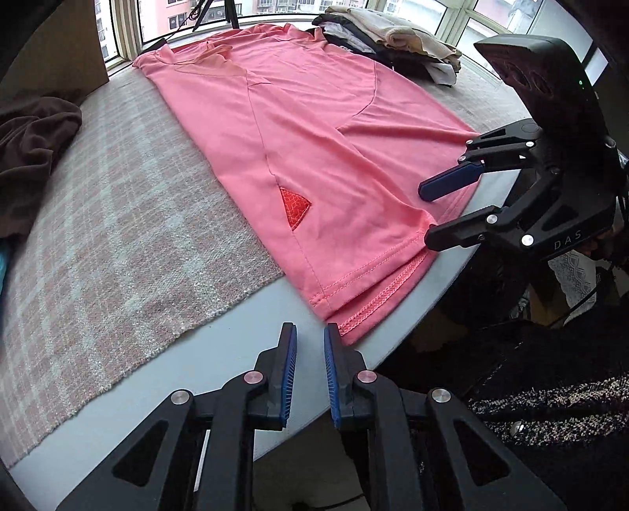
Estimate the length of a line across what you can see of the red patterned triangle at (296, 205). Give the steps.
Real size ≈ 1.7 cm
Opposite edges: (285, 208), (310, 202)
Apparent size = √((310 - 285)² + (208 - 202)²) = 26 px
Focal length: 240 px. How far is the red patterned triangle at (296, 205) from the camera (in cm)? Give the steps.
Distance = focal length · real size / apparent size = 240 · 1.7 / 26 = 15.7 cm
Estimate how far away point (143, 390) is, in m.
0.10
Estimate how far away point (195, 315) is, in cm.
12.5
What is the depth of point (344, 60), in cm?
26.7
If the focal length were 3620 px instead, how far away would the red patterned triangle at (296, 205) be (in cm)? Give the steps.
Distance = focal length · real size / apparent size = 3620 · 1.7 / 26 = 236.7 cm
